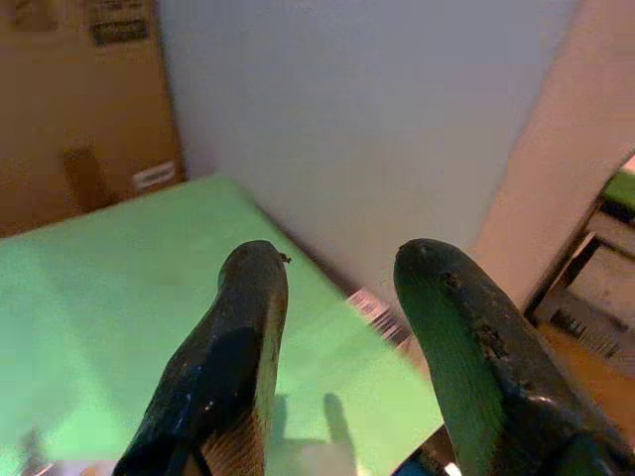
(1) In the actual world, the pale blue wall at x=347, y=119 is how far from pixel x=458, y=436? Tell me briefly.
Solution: Estimated: 33.0 cm.
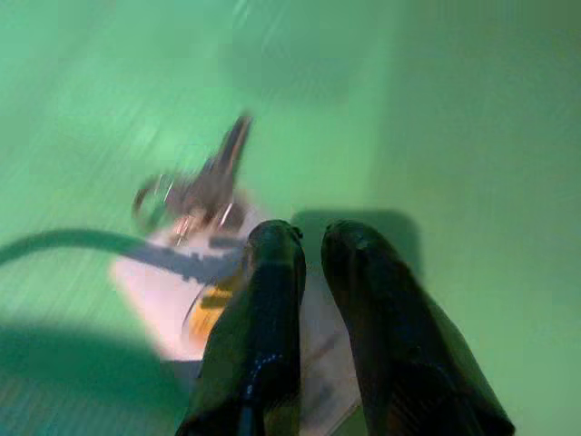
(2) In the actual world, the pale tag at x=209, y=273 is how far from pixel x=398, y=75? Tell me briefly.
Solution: Estimated: 10.8 cm.
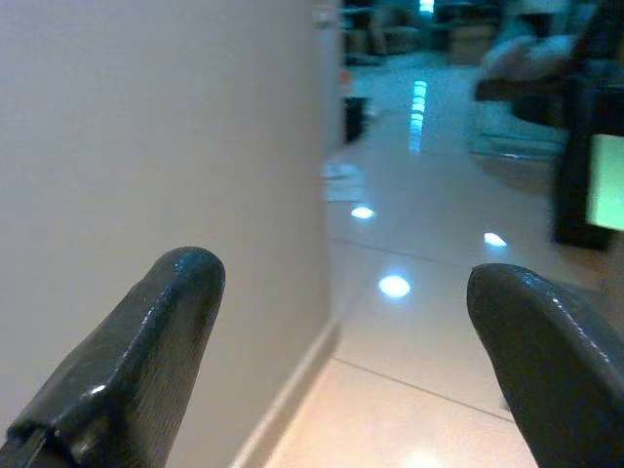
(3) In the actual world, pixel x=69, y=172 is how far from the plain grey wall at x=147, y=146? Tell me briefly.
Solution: Estimated: 8.8 cm.
